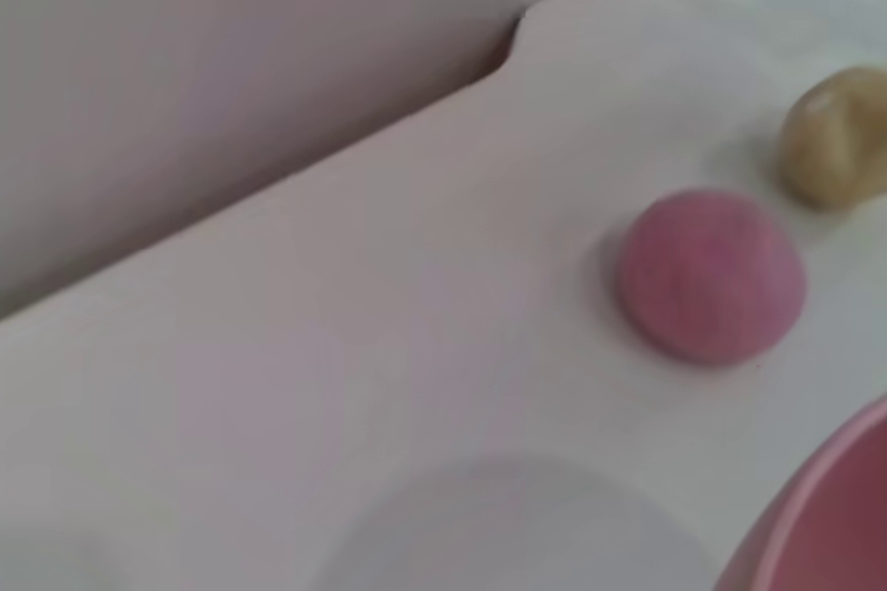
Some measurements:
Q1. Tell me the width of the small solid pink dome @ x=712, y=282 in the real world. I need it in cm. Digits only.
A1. 6.4

